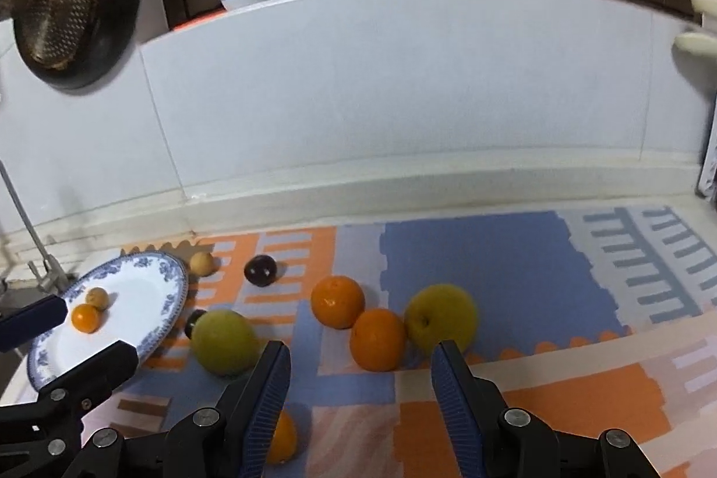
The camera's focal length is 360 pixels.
- Seen from the reverse side of a transparent slide of this photo, which side of the small tan fruit at (201, 262) is the green apple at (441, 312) on: left or right?
= left
- Approaching the green apple to sweep it over to the small tan fruit at (201, 262): come at it from the right or left, in camera terms?
= right
- If this photo were placed immediately to the right of another photo, would the blue-rimmed white plate at (146, 286) be closer to the join than to this photo's outer edge?
= yes
